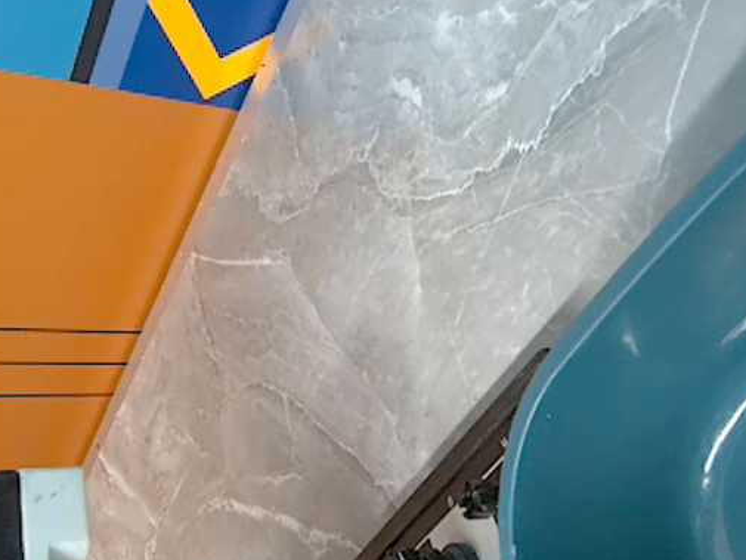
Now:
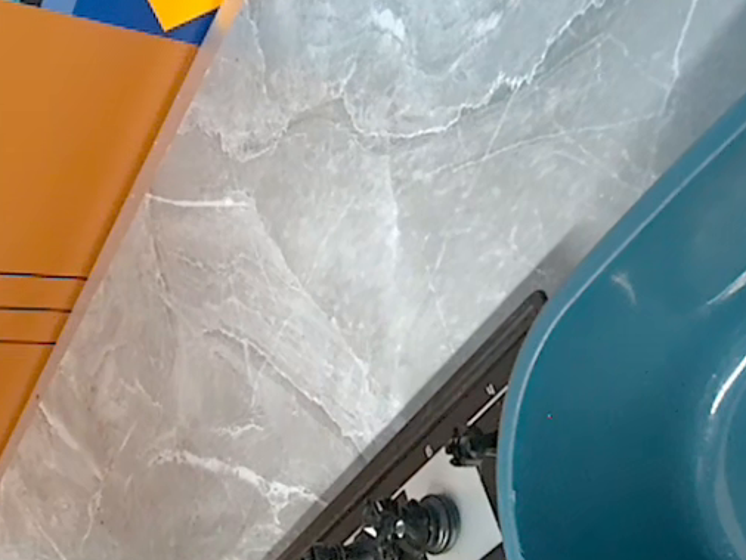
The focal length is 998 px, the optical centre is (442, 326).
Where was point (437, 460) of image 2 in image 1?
[455, 511]
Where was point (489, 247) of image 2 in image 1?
[504, 304]
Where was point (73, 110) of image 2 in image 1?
[122, 176]
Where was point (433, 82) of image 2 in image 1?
[449, 146]
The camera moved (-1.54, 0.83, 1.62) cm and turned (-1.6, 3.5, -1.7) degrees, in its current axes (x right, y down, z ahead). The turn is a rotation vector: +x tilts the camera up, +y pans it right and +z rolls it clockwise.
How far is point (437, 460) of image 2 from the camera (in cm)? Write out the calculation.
Same point in image 1: (455, 511)
Lens distortion: small, but non-square pixels can throw off triangulation
Depth by eye ≈ 32.7 cm
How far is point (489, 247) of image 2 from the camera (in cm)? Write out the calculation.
Same point in image 1: (504, 304)
Lens distortion: small
Corrected for the turn = (504, 304) rotated by (1.6, -3.5, 1.7) degrees = (444, 277)
Parallax in x = 444 − 489 = -45 px
Pixels from centre = 444 − 442 = 2 px
Depth = (focal length × move right − pixels from centre × move ahead) ÷ parallax = (998 × (-1.54) − 2 × 1.62) ÷ (-45) = (-1536.92 − 3.24) ÷ (-45) = -1540.16 ÷ (-45) = 34.2 cm
